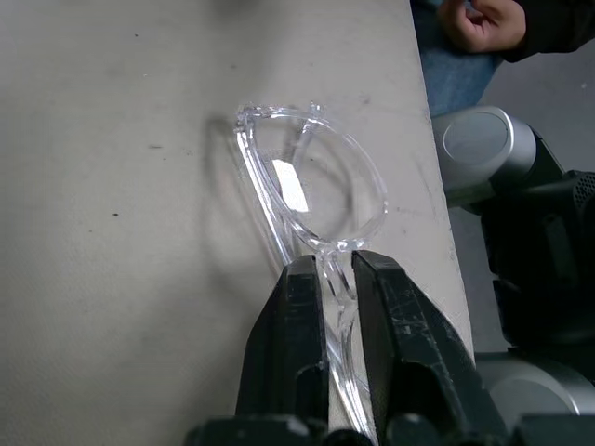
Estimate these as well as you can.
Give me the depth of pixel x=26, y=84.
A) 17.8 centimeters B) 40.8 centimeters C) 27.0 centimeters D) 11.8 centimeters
D
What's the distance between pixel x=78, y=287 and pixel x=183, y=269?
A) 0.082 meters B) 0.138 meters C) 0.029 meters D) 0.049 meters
C
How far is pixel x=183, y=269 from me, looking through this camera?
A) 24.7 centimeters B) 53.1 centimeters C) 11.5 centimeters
C
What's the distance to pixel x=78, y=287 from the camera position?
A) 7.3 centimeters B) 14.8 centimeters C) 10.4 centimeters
C
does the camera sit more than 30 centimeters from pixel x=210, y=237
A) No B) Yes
A
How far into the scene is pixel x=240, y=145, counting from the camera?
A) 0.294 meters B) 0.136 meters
B
